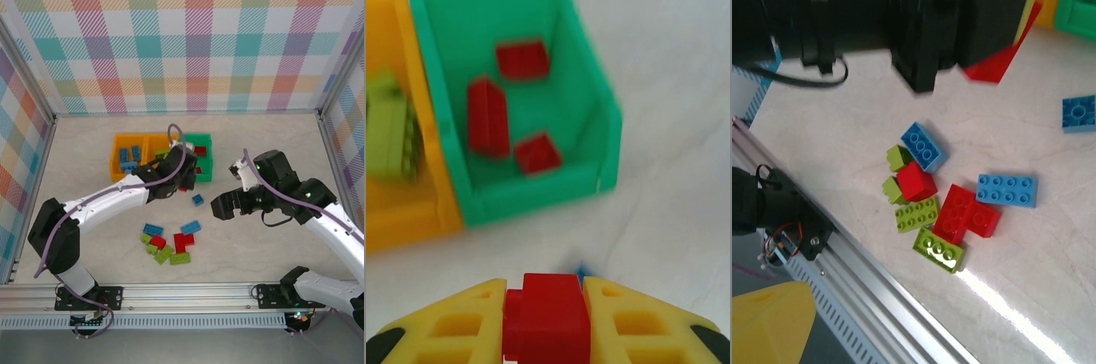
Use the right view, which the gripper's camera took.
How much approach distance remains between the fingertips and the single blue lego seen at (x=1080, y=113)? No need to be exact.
0.23m
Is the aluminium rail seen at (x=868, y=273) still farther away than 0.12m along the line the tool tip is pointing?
yes
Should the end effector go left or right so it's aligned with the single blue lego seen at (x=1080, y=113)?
right
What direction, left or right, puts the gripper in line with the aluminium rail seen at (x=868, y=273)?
left
